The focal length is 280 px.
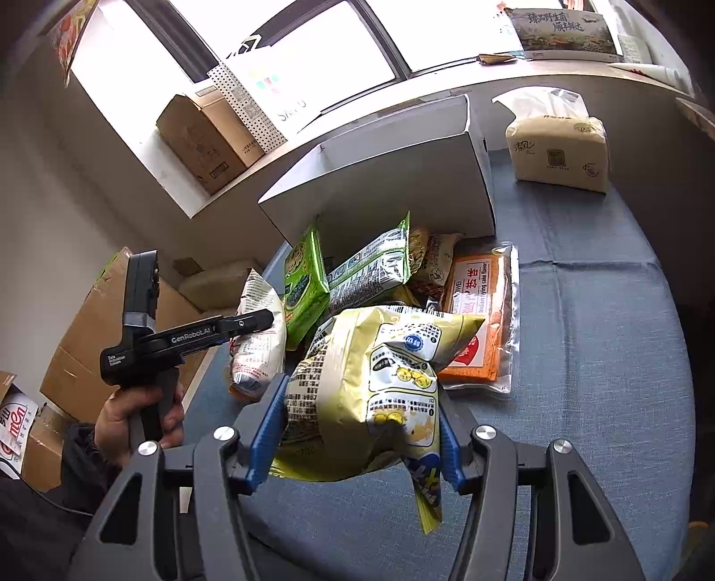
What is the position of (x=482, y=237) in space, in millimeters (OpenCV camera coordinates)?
(141, -78, 268)

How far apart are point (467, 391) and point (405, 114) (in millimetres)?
402

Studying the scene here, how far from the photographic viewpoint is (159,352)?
18.0cm

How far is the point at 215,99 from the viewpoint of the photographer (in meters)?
0.621

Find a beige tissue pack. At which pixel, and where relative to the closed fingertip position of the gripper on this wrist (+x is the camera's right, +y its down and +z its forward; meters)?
(559, 152), offset (0.242, -0.221, 0.085)

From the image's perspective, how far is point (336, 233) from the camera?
1.134 feet

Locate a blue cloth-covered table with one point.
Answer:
[603,335]

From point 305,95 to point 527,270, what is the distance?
42.63 inches

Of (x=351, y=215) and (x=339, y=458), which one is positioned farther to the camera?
(x=351, y=215)

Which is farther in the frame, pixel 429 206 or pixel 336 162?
pixel 336 162

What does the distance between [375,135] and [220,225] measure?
25.01 inches

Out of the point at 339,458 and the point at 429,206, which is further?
the point at 429,206

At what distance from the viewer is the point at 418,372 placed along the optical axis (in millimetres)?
94

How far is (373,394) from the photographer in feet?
0.289

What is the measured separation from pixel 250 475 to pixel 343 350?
0.056 metres

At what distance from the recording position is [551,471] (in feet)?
0.168

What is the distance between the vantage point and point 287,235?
38.5 centimetres

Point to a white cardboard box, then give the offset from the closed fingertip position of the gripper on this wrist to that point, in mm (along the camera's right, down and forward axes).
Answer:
(393, 179), offset (40, -167, 123)

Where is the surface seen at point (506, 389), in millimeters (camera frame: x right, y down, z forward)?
(105, 54, 160)

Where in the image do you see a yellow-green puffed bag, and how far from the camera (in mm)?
[380, 380], 92 mm

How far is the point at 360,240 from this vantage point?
0.343 m
